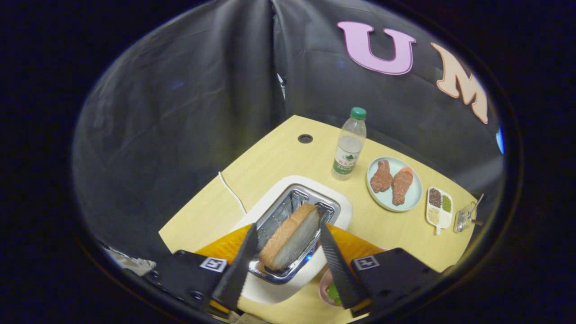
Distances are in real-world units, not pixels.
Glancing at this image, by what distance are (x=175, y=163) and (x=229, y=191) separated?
1.195ft

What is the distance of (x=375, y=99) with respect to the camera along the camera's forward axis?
45.8 centimetres

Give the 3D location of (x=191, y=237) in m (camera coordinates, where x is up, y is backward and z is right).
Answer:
(-0.222, -0.290, -0.278)

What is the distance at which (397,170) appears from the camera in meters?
0.394

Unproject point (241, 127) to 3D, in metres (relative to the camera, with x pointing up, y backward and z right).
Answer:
(0.229, -0.683, -0.251)

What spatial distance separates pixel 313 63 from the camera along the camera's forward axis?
47.1cm

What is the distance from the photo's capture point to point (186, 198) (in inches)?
23.93

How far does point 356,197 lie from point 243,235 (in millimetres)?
334

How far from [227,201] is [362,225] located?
0.365 meters

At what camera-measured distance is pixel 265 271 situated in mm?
126

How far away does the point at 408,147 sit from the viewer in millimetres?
501

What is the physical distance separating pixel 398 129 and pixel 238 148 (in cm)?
76.8

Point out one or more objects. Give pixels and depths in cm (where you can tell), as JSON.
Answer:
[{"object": "white toaster", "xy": [335, 211], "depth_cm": 18.2}, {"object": "yellow table", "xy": [279, 157], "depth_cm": 48.8}, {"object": "pink plate", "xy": [323, 288]}, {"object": "clear holder", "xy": [465, 217]}, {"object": "pale blue plate", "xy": [416, 191], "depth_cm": 33.0}, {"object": "thick bread slice", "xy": [290, 238], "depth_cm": 11.6}]

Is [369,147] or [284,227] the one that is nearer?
[284,227]

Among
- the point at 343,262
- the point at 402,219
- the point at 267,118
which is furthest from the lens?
the point at 267,118

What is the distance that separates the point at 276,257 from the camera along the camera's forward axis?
10.5 cm

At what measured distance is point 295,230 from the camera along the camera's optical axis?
12.1cm

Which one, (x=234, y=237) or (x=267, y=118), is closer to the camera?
(x=234, y=237)
